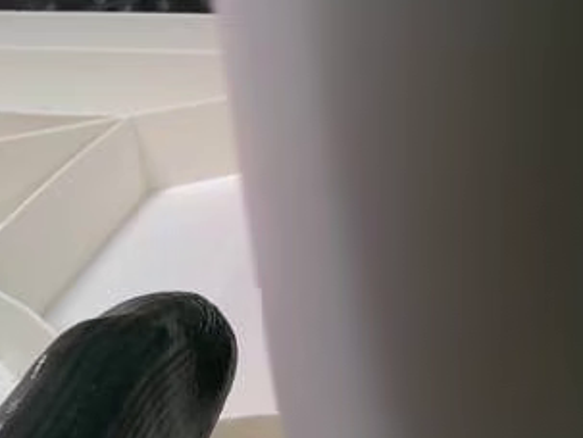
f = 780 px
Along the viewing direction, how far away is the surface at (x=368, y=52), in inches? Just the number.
2.2
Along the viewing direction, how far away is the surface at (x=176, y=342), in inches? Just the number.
3.2
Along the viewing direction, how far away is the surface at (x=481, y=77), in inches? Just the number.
2.0
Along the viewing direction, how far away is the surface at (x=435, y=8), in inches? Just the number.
2.1
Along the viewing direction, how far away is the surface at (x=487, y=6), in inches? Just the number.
2.0
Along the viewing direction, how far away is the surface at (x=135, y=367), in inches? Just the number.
2.9
